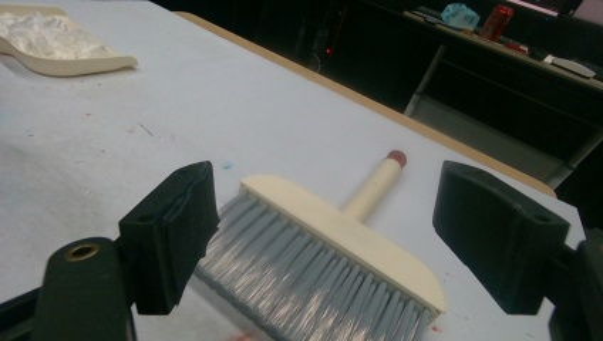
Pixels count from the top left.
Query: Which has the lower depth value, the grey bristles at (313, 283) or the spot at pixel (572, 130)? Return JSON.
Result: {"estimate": "grey bristles at (313, 283)"}
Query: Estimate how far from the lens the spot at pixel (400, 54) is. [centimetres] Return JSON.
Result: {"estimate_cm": 167.1}
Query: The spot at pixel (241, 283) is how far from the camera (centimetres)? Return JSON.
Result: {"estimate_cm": 17.6}
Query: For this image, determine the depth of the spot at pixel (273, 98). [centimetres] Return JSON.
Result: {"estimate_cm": 41.3}
